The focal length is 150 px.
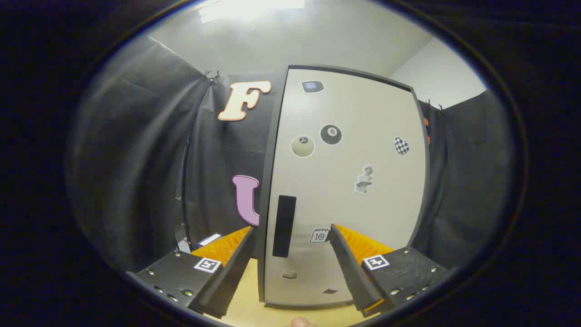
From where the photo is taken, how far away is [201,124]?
1.940ft

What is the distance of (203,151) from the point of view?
581 millimetres
